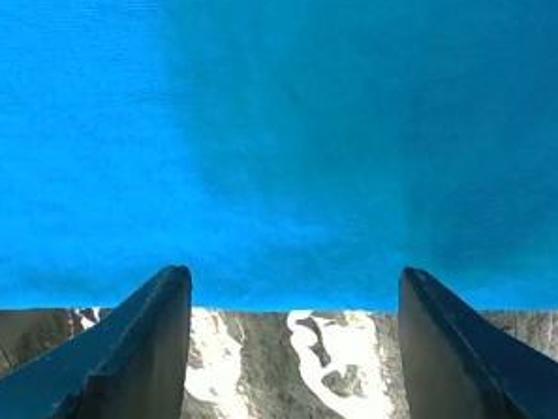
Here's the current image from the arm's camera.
Input: Is the point at (404, 250) farther from the camera than the point at (416, 91), or is it the other way around? Answer in JSON.
Output: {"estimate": "point at (404, 250)"}
Input: Depth of the point at (275, 143) from the viewer? Measure in millimeters. A rough figure will do. Answer in JSON.
Output: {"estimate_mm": 157}
Input: Tell me the distance from the camera to the point at (327, 85). Measure in millimeters. A rough figure will do. Answer in JSON.
Output: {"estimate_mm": 144}
Input: How far apart, point to point, are the point at (318, 207) and the point at (168, 155)? Measure in millimeters. A rough figure will do. Answer in JSON.
Output: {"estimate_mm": 36}
Input: Give me the range from the camera to the point at (168, 155). Measure in millimeters. A rough figure will do. Answer in JSON.
Output: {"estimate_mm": 168}
